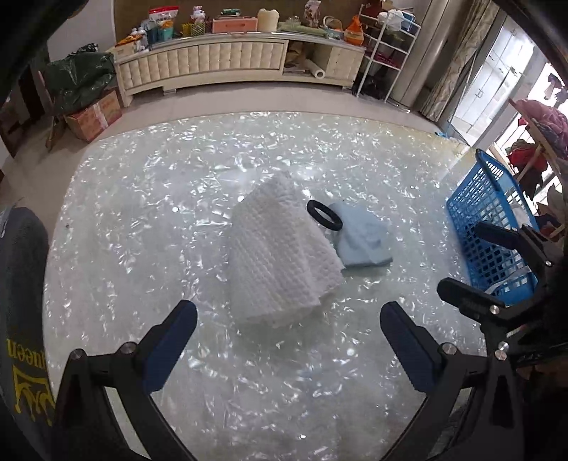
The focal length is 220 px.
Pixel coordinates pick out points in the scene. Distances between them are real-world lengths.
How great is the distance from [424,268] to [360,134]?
27.1 centimetres

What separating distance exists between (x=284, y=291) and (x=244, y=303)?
0.041m

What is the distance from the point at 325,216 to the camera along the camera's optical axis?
0.263 metres

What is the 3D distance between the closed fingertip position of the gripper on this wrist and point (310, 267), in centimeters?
4.0

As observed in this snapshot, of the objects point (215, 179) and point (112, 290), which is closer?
point (112, 290)

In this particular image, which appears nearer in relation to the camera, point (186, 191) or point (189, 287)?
point (189, 287)

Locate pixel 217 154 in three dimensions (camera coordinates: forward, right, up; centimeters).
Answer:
(28.5, -10.1, 11.9)

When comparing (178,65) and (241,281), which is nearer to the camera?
(241,281)

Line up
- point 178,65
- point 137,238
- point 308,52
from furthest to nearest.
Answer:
point 308,52 > point 178,65 > point 137,238

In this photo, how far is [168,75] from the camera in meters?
0.915

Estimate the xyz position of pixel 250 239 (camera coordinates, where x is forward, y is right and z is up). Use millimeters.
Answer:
(190, -32, -2)

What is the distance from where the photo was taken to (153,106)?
3.187ft

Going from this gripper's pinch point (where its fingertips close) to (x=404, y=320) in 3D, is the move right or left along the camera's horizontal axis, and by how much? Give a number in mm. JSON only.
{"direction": "right", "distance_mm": 53}

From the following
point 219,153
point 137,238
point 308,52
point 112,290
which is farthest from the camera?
point 308,52

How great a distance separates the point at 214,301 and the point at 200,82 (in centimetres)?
143.8

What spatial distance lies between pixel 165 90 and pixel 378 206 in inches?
58.01

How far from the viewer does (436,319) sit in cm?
22.3

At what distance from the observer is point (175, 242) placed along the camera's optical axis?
8.56 inches

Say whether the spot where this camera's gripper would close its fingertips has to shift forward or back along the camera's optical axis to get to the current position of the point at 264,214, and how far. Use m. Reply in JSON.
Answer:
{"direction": "forward", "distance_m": 0.056}

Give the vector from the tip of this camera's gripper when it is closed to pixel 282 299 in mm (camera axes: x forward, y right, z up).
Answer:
(28, -3, -12)

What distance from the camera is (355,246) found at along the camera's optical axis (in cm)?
24.8

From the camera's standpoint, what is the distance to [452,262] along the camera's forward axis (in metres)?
0.270

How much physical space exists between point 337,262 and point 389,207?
6.65 inches

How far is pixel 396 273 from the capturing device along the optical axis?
0.244 meters

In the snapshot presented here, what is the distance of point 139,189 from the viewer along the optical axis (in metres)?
0.238

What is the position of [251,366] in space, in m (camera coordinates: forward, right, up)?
(0.175, -0.034, -0.121)

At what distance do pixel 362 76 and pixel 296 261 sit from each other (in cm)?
173.4
